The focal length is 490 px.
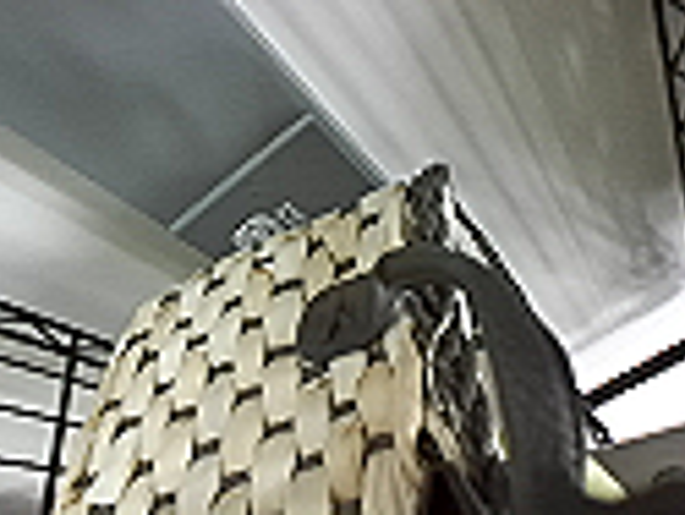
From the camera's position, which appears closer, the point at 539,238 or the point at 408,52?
the point at 408,52

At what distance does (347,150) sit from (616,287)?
447mm

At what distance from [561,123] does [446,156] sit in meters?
0.104

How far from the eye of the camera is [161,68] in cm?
26.7

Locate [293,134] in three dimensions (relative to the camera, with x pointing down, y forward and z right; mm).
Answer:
(-75, 305, -29)

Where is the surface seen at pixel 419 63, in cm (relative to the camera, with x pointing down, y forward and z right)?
(-13.6, 34.3, 5.4)

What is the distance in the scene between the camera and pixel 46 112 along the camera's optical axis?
268mm

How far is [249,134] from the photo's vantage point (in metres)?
0.300

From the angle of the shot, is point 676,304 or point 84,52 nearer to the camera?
point 84,52

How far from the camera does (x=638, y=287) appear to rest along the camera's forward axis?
1.975 feet

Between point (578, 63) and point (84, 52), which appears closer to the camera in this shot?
point (84, 52)

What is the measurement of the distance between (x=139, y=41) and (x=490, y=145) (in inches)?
10.59

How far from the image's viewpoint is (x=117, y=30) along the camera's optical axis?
252 mm

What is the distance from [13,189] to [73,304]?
10.6 centimetres

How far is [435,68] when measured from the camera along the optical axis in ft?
1.142

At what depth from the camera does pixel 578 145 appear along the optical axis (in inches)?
16.70

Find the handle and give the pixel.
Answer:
(506, 342)

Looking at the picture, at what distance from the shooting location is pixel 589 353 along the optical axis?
689mm
